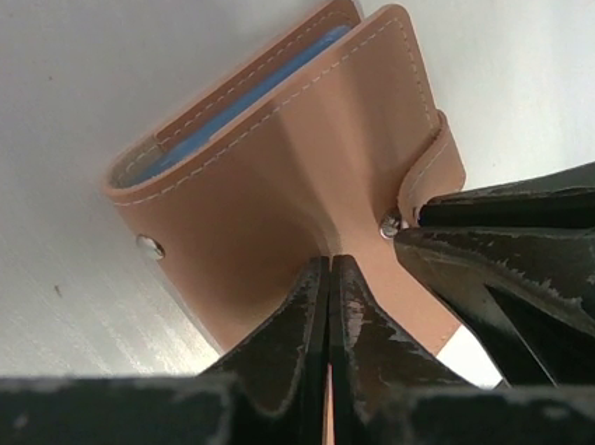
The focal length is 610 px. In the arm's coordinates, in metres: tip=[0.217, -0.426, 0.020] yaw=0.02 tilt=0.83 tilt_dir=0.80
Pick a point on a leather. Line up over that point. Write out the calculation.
Leather: at (333, 154)
Where the gripper would land: (292, 244)
Error right in the image ≈ 0.001 m
Error up in the image ≈ 0.029 m
Image right, in the arm's axes = (cos(yaw), sin(yaw)) = (cos(0.02), sin(0.02)) = (1.000, 0.020)
Image up, in the arm's axes = (-sin(yaw), cos(yaw)) = (-0.020, 1.000)
Move = error right × image right + error up × image up = 0.001 × (1.000, 0.020) + 0.029 × (-0.020, 1.000) = (0.000, 0.029) m
Target = tip + move = (0.217, -0.426) + (0.000, 0.029) = (0.217, -0.397) m
Distance to move = √(0.000² + 0.029²) = 0.029 m
Lined up before the move (within 0.02 m)? 0.029 ≥ 0.02, so no
